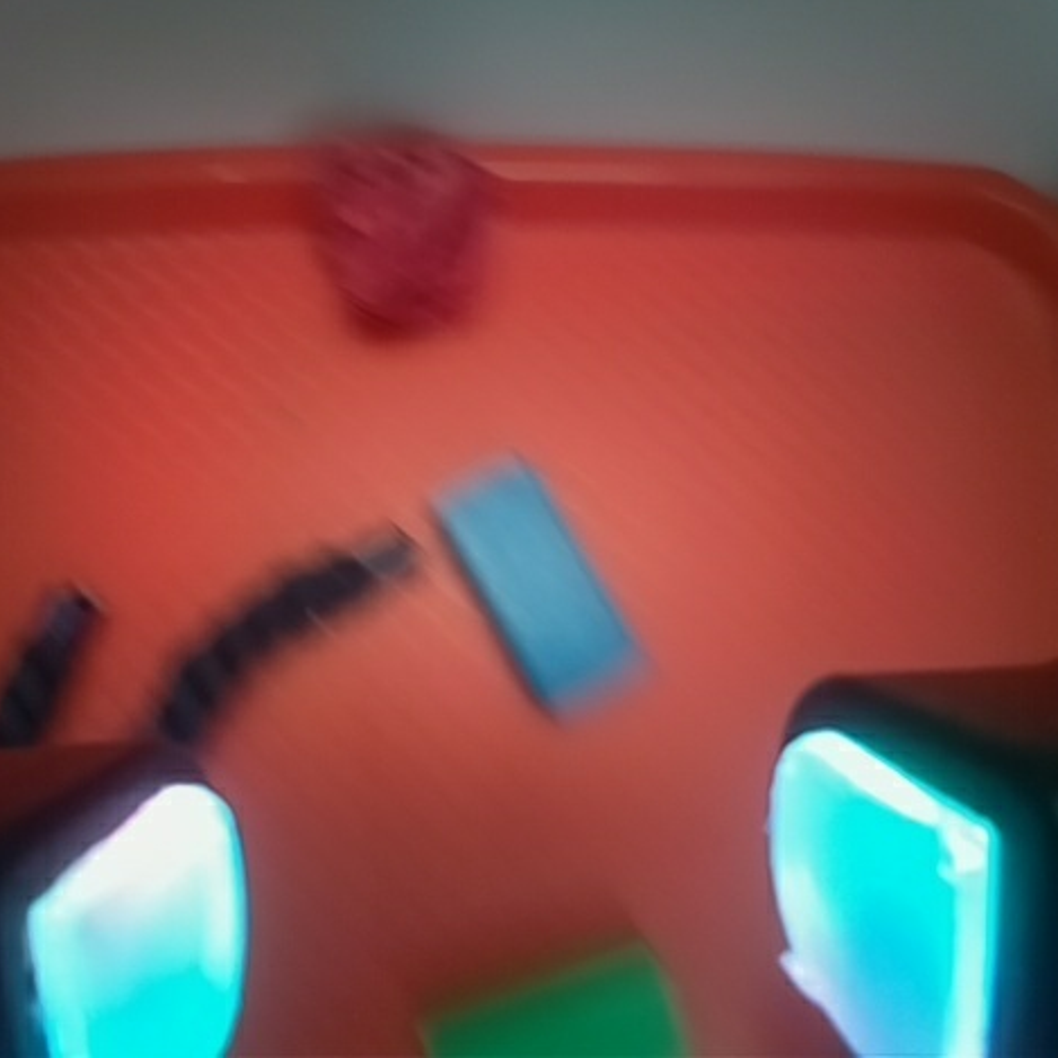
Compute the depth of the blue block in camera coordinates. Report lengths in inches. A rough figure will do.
8
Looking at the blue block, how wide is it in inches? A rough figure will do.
1
